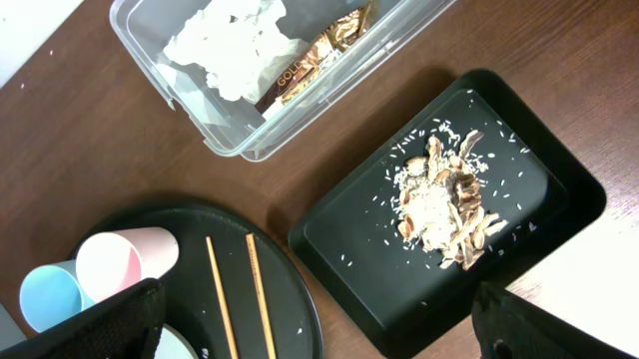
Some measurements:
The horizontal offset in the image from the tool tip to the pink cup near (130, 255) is 20.5 centimeters left.
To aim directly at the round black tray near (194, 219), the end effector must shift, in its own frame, down.
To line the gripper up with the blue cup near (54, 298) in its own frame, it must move 20.9 centimeters down.
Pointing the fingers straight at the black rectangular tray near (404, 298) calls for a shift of 9.9 centimeters right and 20.7 centimeters down.
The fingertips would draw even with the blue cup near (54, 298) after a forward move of 20.5 centimeters.
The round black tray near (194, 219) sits 34.0 centimeters from the gripper's fingertips.
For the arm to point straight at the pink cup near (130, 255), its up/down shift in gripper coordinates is 15.2 centimeters down.
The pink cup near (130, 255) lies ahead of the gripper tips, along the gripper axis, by 21.2 centimeters.
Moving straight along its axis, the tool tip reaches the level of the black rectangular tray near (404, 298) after 20.7 centimeters.
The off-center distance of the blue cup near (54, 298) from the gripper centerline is 30.4 centimeters left.
